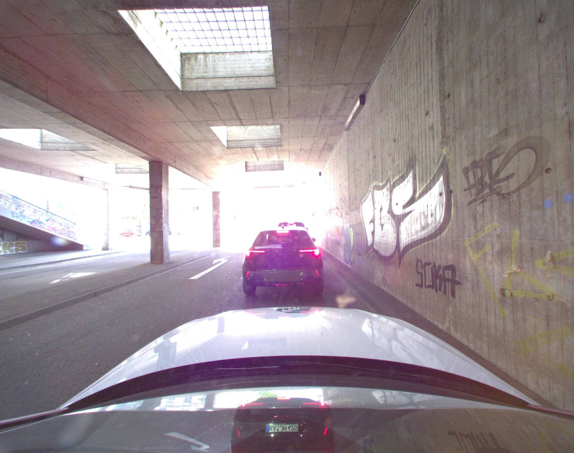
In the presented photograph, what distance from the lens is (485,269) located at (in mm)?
2259

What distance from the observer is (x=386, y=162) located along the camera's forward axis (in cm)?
447

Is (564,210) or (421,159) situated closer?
(564,210)

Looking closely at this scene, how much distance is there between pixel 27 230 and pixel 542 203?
21098mm

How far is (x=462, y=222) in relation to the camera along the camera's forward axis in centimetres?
255

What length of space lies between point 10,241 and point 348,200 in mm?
19747

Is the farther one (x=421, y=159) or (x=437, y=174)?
(x=421, y=159)

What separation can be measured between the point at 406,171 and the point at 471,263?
6.06ft

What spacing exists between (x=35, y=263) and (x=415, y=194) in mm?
15953

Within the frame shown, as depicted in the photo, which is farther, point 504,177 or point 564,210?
point 504,177

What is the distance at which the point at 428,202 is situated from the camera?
3.16 m

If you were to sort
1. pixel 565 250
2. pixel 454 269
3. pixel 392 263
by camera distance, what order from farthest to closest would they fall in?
pixel 392 263
pixel 454 269
pixel 565 250

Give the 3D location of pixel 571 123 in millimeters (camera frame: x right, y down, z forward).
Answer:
(2047, -732, 1567)

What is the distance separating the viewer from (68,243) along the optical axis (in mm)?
15232

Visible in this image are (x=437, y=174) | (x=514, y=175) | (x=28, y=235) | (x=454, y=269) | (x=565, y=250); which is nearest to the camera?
(x=565, y=250)

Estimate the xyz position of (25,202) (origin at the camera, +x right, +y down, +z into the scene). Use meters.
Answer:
(-16.91, -1.41, 13.68)

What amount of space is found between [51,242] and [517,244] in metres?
22.8

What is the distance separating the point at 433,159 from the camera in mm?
3036

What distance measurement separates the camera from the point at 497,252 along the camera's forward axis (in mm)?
2116

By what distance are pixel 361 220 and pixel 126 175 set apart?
47.2ft

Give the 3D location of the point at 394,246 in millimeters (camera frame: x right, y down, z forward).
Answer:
(2045, 426, 4253)

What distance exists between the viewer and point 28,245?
13.8m

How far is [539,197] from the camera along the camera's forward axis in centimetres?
177
